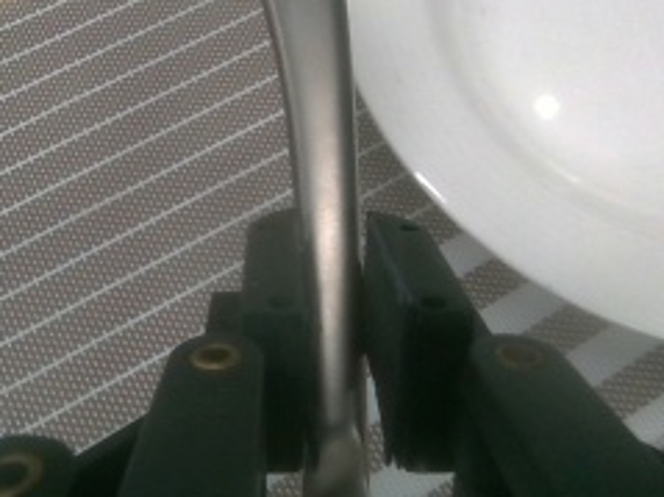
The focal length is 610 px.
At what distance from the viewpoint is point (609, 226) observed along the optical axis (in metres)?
0.169

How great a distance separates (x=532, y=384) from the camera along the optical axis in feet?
0.223

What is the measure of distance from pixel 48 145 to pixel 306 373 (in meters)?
0.145

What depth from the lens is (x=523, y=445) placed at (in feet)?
0.196

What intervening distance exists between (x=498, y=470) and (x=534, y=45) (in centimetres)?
16.8

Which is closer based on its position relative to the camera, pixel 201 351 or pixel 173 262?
pixel 201 351

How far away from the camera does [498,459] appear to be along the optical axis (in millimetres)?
64

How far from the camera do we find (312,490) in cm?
8.9

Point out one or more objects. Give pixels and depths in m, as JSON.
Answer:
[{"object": "metal utensil", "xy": [306, 70], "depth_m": 0.096}]

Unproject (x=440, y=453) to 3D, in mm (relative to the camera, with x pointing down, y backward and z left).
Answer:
(27, -80, -14)

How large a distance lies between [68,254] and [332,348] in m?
0.116

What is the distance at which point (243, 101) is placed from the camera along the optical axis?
7.57 inches

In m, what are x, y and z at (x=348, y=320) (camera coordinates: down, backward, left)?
(0.011, -0.092, -0.002)

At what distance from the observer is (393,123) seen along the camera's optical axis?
0.158 m

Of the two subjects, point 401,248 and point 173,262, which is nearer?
point 401,248

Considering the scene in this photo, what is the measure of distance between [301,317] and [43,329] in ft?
0.404

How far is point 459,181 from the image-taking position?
156mm

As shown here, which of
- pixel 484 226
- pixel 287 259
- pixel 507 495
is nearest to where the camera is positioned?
pixel 507 495
